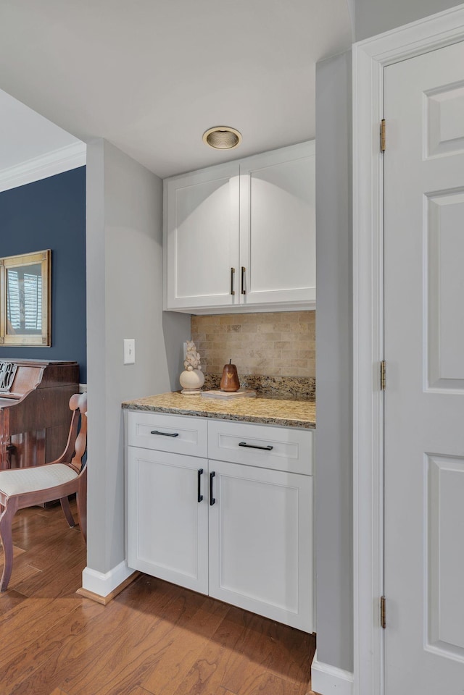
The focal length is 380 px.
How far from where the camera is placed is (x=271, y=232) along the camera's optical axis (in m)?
1.86

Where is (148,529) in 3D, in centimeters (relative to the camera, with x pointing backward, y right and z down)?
(-184, -40, 88)

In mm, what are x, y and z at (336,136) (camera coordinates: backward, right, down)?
(-1293, 355, -716)

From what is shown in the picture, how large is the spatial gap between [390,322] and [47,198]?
3106 mm

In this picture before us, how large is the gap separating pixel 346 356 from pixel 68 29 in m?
1.37

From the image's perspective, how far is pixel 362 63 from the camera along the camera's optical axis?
1.21 metres

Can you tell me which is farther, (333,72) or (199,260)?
(199,260)

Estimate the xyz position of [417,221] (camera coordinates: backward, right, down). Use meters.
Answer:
(-1.15, 0.56, -0.38)

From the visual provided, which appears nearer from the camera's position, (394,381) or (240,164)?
(394,381)

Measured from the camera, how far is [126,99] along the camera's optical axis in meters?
1.53

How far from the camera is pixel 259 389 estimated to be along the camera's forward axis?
86.7 inches

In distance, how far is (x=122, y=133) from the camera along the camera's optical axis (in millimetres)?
1751

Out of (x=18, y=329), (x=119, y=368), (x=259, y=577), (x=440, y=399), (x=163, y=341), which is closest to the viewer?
(x=440, y=399)

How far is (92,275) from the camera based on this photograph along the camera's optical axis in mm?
1839

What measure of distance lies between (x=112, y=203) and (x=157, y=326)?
68 centimetres

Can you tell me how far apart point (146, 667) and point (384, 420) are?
1.28 metres

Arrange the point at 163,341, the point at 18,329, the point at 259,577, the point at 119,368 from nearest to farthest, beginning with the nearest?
the point at 259,577
the point at 119,368
the point at 163,341
the point at 18,329

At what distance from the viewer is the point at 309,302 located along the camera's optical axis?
5.98 ft

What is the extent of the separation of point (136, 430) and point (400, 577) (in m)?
1.25

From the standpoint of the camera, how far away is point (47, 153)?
3062mm

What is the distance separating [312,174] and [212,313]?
0.97 meters

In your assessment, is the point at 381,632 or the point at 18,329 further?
the point at 18,329

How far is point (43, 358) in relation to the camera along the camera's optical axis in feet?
10.7
